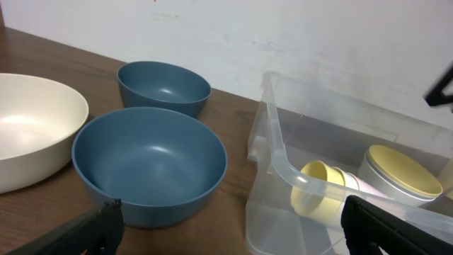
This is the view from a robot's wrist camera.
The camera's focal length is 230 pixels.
In the approach direction, what's the distance between the fingertips and the container at [316, 125]? A rough figure will do.

about 32 centimetres

Would the gripper still be short of the blue bowl at [150, 160] after advancing 10 centimetres in the direction it points? (Y/N)

Y

how far the yellow bowl at [318, 207] from gripper fingers
A rough figure will do.

about 12 centimetres

Which way must you shift to be aligned with the container at [316, 125]: left or right?

right

